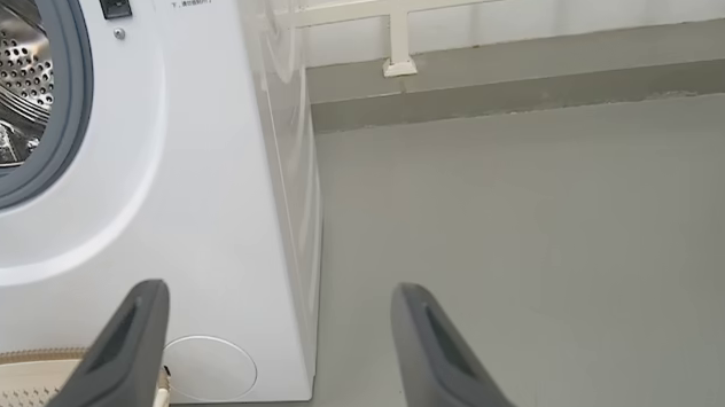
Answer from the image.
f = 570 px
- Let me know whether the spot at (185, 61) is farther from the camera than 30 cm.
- yep
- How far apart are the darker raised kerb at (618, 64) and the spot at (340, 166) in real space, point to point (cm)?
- roughly 57.9 cm
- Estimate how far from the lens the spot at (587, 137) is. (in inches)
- roughly 43.0 in
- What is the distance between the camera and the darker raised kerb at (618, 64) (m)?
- roughly 1.193 m
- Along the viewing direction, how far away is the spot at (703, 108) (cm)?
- roughly 114.5 cm
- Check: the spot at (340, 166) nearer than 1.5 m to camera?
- yep
